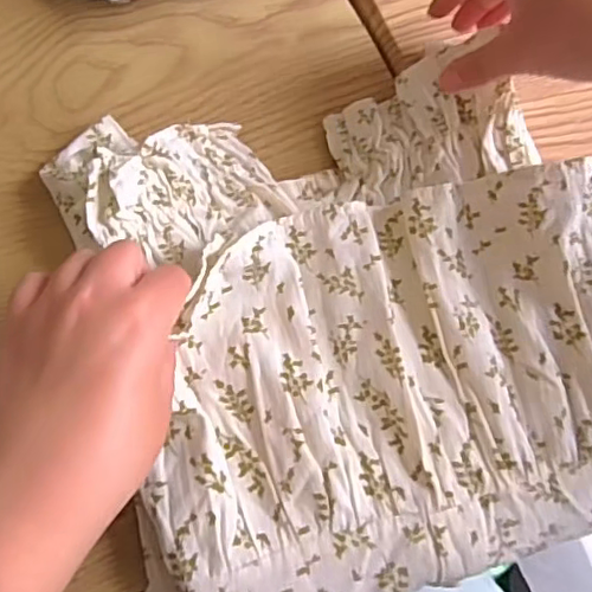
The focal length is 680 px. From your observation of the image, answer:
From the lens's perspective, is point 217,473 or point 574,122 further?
point 574,122

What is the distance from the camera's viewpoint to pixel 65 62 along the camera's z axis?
16.46 inches

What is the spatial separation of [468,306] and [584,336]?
59mm

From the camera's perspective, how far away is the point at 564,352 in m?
0.362

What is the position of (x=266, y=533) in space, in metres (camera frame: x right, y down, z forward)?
(-0.015, 0.102, 0.328)

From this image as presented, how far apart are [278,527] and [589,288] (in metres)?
0.194

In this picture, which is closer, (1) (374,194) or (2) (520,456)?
(2) (520,456)

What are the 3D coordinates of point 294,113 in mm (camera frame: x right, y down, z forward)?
(-1, -117, 422)

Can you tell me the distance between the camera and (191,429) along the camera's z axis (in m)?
0.331

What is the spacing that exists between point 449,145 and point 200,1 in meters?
0.200

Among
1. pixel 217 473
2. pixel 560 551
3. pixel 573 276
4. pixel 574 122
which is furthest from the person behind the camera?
pixel 560 551

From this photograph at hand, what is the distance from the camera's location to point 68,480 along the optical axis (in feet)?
0.818

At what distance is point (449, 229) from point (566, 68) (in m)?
0.096

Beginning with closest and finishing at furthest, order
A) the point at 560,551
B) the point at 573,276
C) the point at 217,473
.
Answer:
the point at 217,473
the point at 573,276
the point at 560,551

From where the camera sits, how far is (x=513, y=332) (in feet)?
1.189

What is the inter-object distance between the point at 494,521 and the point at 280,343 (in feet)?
0.409

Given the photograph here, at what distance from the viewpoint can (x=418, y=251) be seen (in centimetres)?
35.6

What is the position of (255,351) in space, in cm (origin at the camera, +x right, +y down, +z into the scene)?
(-2.1, 2.5, 34.3)

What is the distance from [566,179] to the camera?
1.174 ft

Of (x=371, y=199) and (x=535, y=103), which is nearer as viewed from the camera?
(x=371, y=199)

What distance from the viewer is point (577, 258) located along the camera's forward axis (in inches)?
14.38

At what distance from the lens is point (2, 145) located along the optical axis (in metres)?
0.399

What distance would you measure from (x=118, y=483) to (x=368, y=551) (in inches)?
4.97
